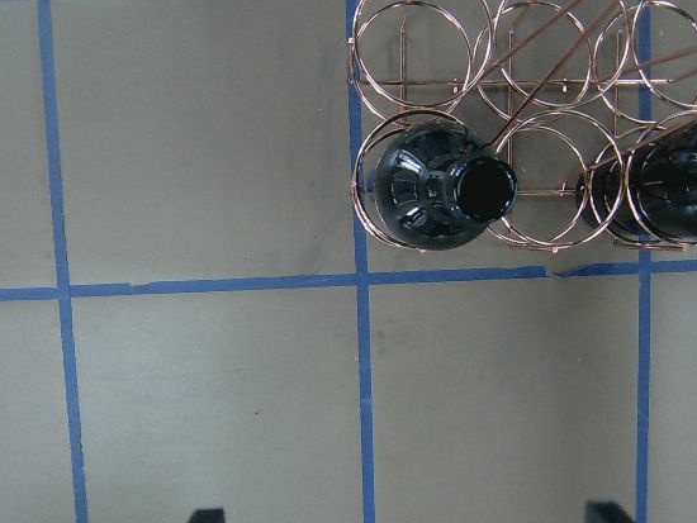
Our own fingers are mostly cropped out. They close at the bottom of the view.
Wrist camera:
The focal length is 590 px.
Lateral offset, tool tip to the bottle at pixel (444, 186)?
right: 2.4 cm
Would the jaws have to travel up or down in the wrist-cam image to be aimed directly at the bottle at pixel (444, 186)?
up
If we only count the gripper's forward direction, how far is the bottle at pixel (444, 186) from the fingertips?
9.4 cm
